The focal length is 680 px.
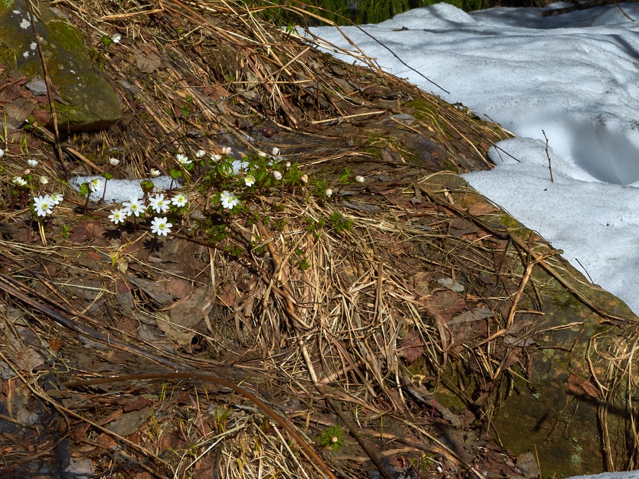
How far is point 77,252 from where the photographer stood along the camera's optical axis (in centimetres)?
218

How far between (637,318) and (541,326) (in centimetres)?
33

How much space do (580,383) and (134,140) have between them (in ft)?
6.10

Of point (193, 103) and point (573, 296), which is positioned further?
point (193, 103)

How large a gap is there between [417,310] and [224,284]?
644 millimetres

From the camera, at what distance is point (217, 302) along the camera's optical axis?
2.20 metres

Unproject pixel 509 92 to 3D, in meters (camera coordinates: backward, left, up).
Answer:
(-3.82, -1.09, 0.84)

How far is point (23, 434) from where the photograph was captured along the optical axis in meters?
1.79

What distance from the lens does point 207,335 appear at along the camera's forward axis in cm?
213

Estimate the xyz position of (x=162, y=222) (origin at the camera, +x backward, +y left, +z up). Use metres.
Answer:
(-2.17, 0.49, 0.06)

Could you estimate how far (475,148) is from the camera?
10.4 feet

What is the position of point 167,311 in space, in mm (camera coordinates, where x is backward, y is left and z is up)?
(-2149, 471, -224)

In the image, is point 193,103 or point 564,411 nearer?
point 564,411

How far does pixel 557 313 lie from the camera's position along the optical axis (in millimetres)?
2218

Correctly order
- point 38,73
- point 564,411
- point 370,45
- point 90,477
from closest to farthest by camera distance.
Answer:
point 90,477, point 564,411, point 38,73, point 370,45

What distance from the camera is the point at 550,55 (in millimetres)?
4329

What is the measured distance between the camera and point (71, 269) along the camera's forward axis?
6.99 feet

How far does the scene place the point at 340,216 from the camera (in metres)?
2.37

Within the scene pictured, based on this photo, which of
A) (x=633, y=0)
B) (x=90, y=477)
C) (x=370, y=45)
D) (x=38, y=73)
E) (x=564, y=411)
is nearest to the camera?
(x=90, y=477)

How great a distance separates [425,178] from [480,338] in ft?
2.52

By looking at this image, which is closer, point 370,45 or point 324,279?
point 324,279

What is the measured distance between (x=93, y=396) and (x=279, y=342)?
1.87 ft

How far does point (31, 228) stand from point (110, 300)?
14.4 inches
